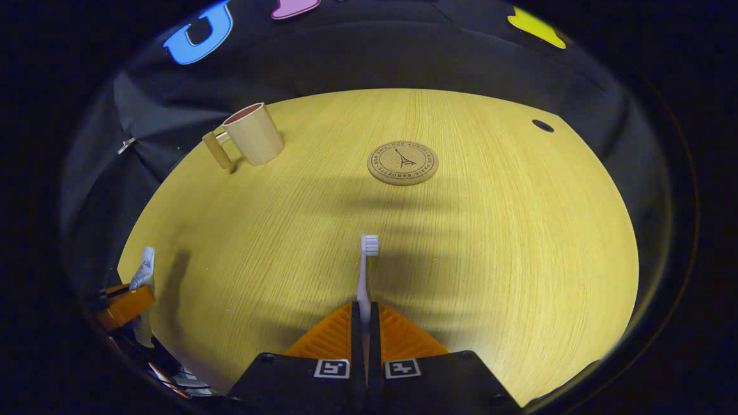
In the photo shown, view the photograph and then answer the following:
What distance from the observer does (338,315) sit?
120 millimetres

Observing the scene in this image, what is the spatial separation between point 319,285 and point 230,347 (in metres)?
0.138

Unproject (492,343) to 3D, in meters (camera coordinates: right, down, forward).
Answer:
(0.108, 0.126, 0.112)

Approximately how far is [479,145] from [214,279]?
414 millimetres

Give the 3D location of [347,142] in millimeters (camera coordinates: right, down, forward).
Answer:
(-32, -114, 302)

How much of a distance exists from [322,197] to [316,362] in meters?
0.201

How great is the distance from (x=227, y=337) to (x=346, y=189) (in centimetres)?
24.3

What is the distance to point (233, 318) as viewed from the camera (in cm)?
15.3

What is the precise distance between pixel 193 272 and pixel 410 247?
285mm

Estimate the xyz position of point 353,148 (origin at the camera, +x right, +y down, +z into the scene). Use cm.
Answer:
(-2.2, -9.8, 29.0)

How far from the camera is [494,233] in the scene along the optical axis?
0.177m

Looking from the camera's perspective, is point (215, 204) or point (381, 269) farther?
point (215, 204)

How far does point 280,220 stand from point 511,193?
278 mm

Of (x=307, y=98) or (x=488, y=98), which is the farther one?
(x=307, y=98)

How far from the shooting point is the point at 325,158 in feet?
0.936

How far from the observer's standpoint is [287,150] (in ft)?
1.044

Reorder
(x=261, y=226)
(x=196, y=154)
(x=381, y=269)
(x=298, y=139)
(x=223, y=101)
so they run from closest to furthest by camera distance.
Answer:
(x=381, y=269) < (x=261, y=226) < (x=298, y=139) < (x=196, y=154) < (x=223, y=101)

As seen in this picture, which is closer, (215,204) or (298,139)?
(215,204)

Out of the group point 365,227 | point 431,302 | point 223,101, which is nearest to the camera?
point 431,302

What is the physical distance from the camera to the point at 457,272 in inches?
6.35

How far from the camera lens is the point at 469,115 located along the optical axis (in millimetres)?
321

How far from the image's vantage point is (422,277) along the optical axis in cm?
16.4

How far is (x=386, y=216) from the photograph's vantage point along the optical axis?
209mm
